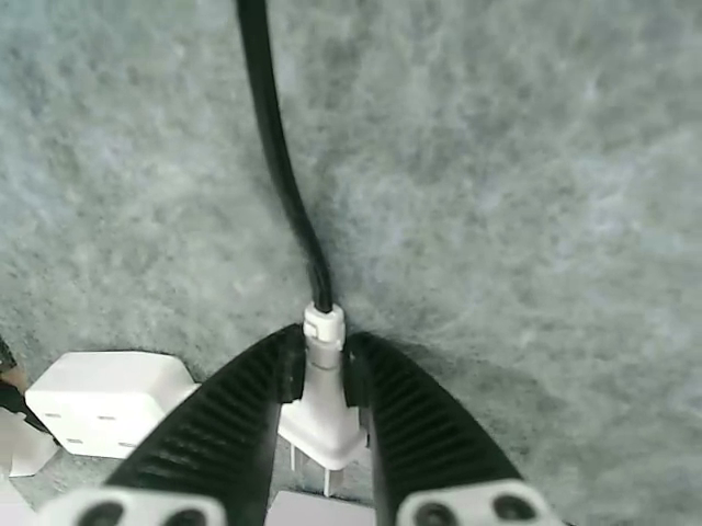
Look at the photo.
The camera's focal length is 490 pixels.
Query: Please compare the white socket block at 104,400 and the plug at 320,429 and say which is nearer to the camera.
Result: Going with the plug.
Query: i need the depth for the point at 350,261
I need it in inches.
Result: The camera is 3.8 in from the point at 350,261.
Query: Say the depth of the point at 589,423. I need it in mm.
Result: Its depth is about 96 mm.
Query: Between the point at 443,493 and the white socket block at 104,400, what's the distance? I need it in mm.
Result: Somewhere around 102 mm.
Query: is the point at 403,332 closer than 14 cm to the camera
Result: Yes.
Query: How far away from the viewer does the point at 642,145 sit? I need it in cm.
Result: Somewhere near 6.6 cm.
